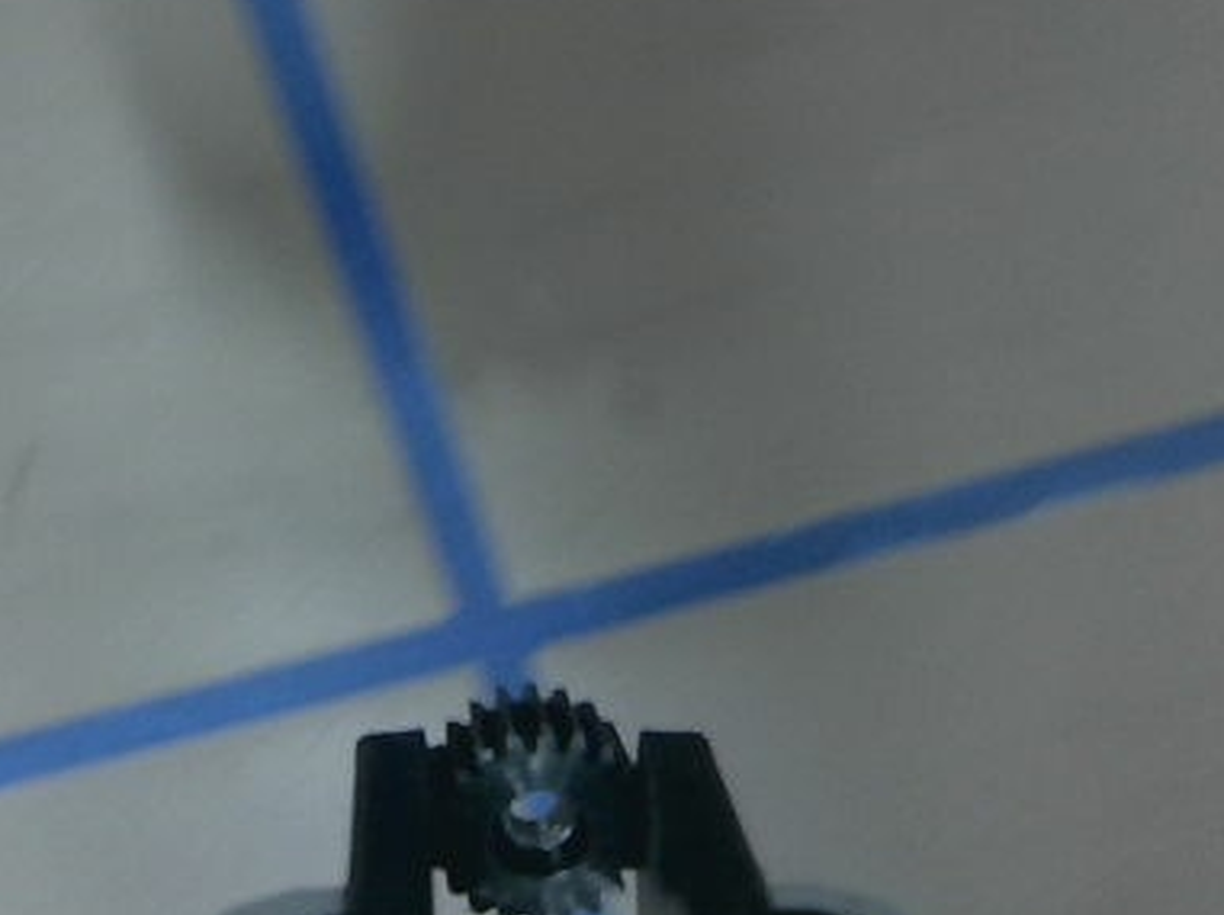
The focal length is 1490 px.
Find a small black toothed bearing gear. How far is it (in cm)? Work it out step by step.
Pixel: (541, 797)
Endpoints: (444, 813), (633, 801)
Apparent size = √((633 − 444)² + (813 − 801)²) = 189 px
Real size ≈ 1.9 cm
Depth = focal length × real size ÷ apparent size = 1490 × 1.9 ÷ 189 = 15.0 cm
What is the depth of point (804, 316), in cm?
25.6
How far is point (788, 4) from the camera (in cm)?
24.5
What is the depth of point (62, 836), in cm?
27.2
